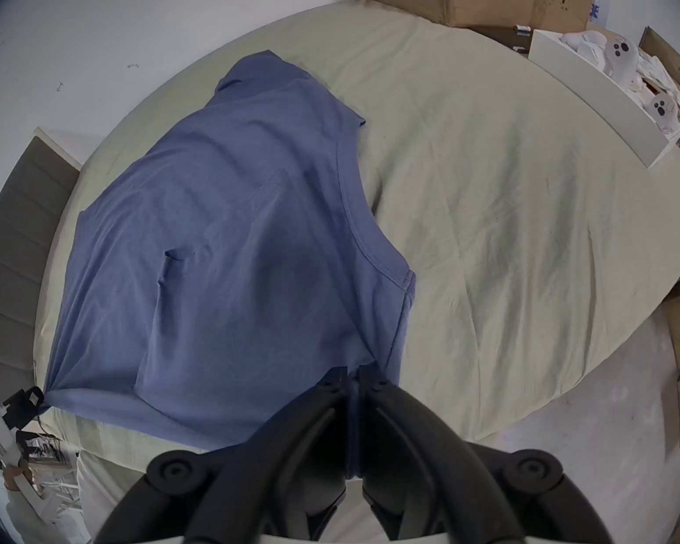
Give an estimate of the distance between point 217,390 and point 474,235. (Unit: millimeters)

232 millimeters

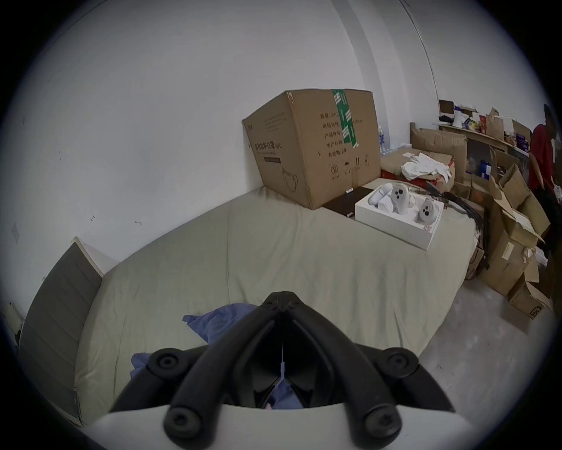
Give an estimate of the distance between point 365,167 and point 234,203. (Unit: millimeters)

783 millimeters

